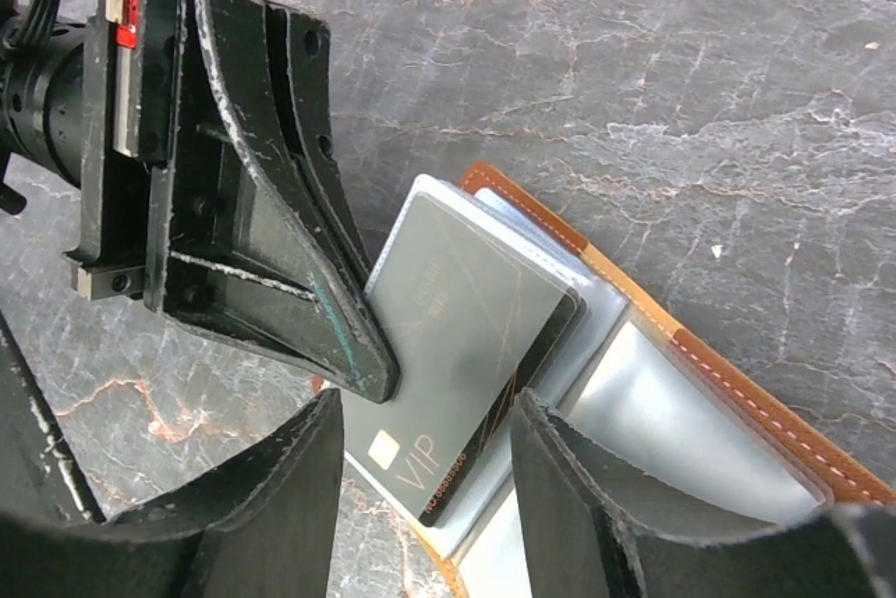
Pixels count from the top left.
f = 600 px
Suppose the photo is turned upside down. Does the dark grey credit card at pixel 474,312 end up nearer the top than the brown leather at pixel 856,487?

no

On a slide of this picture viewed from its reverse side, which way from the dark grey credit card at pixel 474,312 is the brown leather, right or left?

left

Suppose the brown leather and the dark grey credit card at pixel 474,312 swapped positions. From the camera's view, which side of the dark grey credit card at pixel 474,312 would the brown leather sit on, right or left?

left

